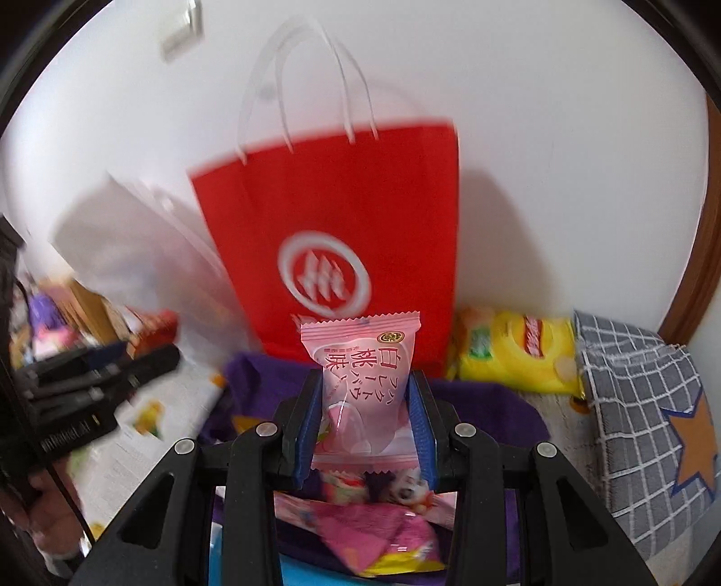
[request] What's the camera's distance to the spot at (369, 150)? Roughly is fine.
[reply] The spot at (369, 150) sits 158mm from the camera.
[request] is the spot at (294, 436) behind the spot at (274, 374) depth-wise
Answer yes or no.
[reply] no
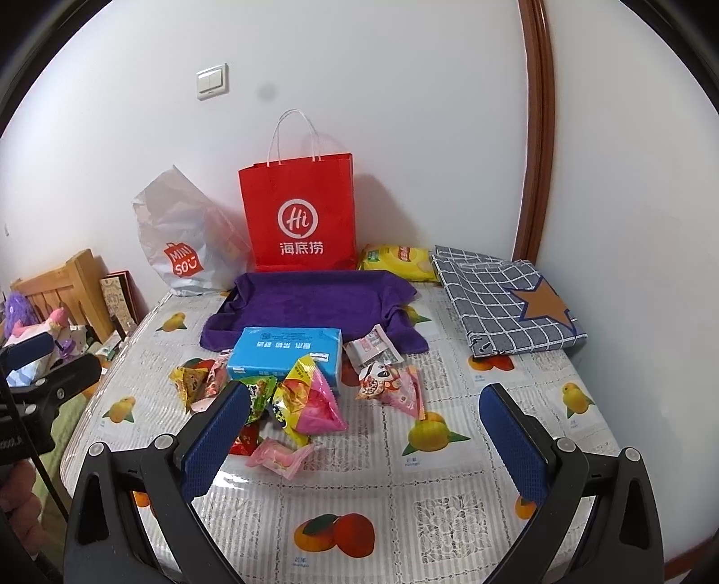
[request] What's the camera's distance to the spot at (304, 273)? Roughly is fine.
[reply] The spot at (304, 273) sits 588mm from the camera.
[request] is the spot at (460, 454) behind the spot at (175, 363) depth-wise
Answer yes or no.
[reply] no
